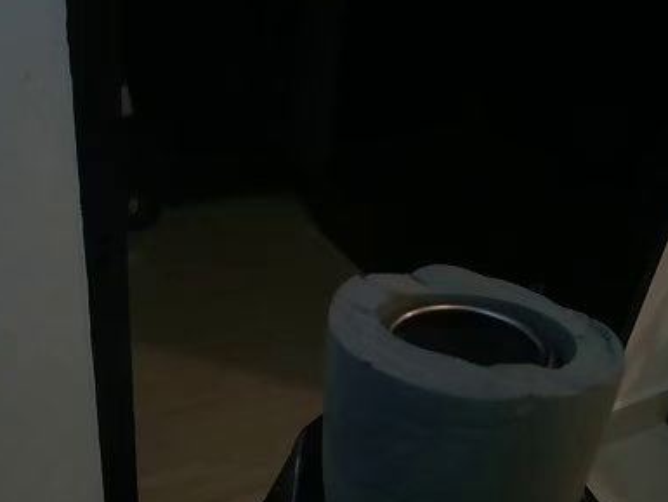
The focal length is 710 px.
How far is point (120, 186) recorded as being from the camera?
0.530 meters

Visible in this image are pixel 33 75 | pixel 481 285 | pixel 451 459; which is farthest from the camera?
pixel 33 75

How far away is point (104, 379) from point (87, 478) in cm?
11.4

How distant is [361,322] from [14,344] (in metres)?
0.543

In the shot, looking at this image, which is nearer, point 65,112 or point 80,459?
point 65,112

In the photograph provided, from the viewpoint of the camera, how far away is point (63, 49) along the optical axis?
1.526 feet

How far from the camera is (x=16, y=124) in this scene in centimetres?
47.0

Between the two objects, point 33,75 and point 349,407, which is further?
point 33,75

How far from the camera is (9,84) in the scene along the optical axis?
457 millimetres

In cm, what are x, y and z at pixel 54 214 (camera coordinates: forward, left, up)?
(51.1, 20.3, 2.6)

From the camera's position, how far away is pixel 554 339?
0.226ft

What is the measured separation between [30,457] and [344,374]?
2.036 ft

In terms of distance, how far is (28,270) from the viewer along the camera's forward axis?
520mm

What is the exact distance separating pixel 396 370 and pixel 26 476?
2.097 ft

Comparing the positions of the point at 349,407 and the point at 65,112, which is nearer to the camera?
the point at 349,407

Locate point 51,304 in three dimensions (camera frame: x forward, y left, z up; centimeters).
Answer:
(54.2, 21.9, -4.2)

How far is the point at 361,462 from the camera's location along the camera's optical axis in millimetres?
59

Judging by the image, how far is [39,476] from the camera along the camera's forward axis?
0.610 m

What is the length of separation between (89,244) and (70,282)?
0.116 ft

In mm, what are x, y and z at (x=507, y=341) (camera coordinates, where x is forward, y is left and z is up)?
(72, -18, -9)

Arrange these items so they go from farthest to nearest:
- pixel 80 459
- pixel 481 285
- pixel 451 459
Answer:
pixel 80 459, pixel 481 285, pixel 451 459

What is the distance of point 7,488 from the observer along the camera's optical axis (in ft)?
1.969

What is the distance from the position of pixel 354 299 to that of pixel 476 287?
1.5cm
